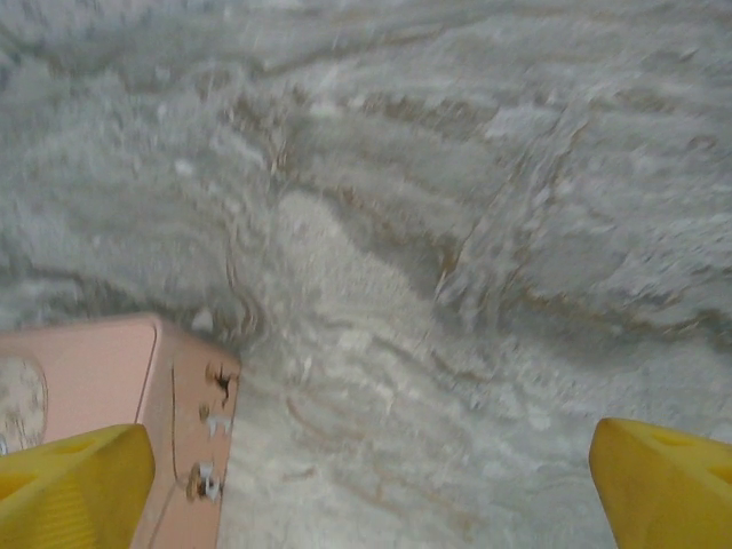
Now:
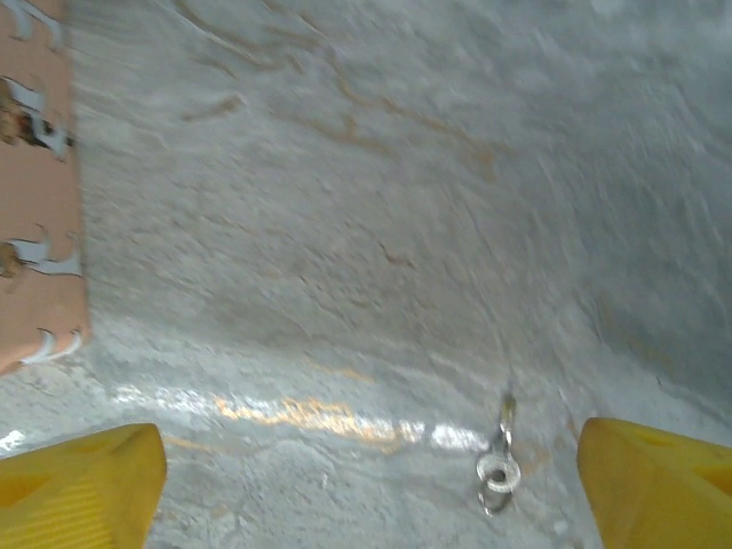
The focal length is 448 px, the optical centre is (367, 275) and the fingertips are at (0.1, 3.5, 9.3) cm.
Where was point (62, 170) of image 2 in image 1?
[213, 510]
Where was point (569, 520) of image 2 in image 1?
out of view
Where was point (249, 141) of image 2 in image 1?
[319, 497]
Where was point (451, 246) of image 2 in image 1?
out of view
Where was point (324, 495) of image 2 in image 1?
out of view
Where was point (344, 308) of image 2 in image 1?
out of view
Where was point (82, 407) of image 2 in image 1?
out of view
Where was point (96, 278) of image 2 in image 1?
out of view
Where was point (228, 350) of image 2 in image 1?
out of view
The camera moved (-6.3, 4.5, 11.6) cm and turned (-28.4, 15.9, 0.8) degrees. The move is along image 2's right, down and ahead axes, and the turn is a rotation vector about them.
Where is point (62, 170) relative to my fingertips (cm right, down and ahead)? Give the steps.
In image 1: (213, 510)
Lens distortion: small
With the camera's turn undone = (213, 510) rotated by (28.4, -15.9, -0.8) degrees = (87, 285)
Shift in y = 285 - 170 = 115 px
Pixels from centre = 285 - 275 = 10 px
Depth = (focal length * move down - pixels from centre * move ahead) / shift = (448 * 4.5 - 10 * 11.6) / 115 = (2016 - 116) / 115 = 1900 / 115 = 16.5 cm
Right of the camera ≈ -11.4 cm
Down from the camera ≈ -3.9 cm
From the fingertips = (right, down, depth) - fingertips = (-11.4, -3.9, 16.5) - (0.1, 3.5, 9.3) = (-11.5, -7.4, 7.2) cm
Between the fingers? no
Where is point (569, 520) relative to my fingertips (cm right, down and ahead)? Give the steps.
In image 1: out of view, so can't triangulate
Depth ≈ 16.9 cm
Right of the camera ≈ 7.7 cm
Down from the camera ≈ 9.4 cm
From the fingertips = (right, down, depth) - fingertips = (7.7, 9.4, 16.9) - (0.1, 3.5, 9.3) = (7.6, 5.9, 7.6) cm
Between the fingers? no
